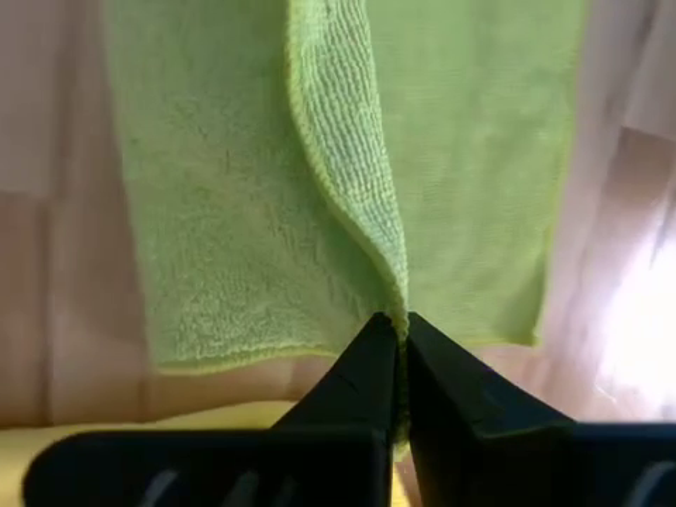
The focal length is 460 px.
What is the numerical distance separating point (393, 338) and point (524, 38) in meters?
0.16

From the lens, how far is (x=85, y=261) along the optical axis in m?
0.17

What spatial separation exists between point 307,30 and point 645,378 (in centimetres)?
25.6

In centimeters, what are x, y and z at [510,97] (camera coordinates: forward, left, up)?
(18.8, -7.3, 6.5)

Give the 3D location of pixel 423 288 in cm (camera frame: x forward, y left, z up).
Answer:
(20.1, -3.8, -1.5)

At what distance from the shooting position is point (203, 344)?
17.8 centimetres

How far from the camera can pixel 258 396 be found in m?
0.19

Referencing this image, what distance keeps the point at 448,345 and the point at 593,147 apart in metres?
0.17

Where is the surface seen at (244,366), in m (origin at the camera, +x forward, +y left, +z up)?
(0.188, 0.038, -0.046)

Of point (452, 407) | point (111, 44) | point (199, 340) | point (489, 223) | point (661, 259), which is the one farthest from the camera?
point (661, 259)

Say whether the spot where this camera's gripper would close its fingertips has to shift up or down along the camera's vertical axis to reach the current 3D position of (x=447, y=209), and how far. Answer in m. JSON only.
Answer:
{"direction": "up", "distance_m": 0.038}

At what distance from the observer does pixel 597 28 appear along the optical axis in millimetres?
189

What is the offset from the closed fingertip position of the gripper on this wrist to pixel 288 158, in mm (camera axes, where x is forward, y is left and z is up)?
(45, 32, 50)

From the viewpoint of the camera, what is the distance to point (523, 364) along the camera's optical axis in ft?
0.74

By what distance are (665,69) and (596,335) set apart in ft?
0.44

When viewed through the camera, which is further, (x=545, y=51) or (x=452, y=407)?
(x=545, y=51)

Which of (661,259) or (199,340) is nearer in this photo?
(199,340)

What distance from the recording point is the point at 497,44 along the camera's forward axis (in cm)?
18.0

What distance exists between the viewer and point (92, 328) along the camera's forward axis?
0.561 feet

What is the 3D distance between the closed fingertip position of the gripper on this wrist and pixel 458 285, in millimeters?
104

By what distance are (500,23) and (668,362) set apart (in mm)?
212

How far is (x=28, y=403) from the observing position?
0.565 feet

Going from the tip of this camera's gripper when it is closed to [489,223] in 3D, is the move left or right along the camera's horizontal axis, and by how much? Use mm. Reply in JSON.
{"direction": "right", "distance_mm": 52}

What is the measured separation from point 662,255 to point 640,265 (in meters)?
0.01

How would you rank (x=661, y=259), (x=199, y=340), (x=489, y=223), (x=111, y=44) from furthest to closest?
(x=661, y=259) → (x=489, y=223) → (x=199, y=340) → (x=111, y=44)

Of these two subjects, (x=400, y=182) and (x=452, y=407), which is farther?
(x=400, y=182)

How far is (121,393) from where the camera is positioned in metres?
0.18
